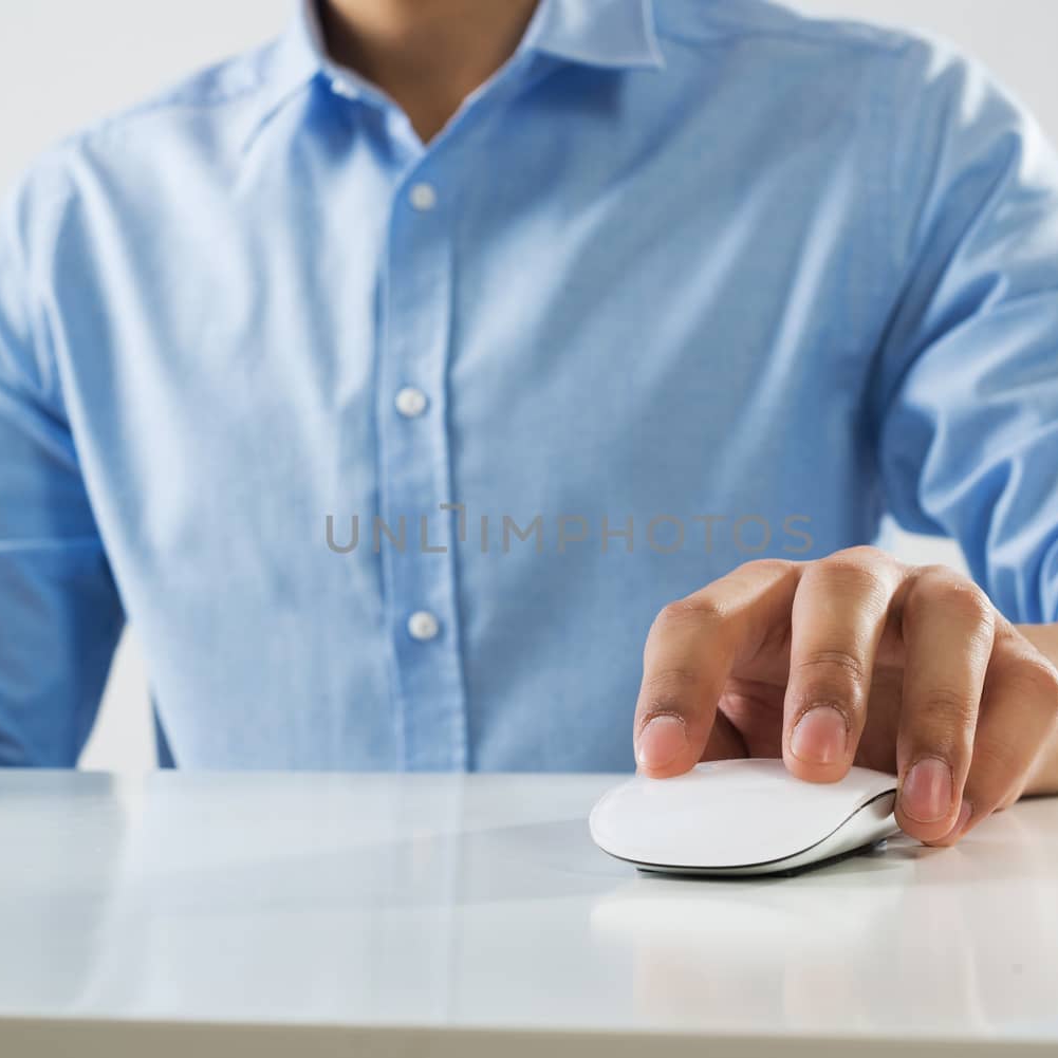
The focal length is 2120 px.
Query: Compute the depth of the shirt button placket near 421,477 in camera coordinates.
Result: 949 millimeters.
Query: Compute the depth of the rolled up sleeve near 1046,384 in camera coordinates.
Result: 872 millimeters.
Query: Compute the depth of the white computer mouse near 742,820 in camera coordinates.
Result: 487 millimeters.
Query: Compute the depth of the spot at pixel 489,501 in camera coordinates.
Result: 943 millimeters.
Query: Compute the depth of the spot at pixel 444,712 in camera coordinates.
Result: 938 millimeters.
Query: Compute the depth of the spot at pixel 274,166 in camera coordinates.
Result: 1020 millimeters.
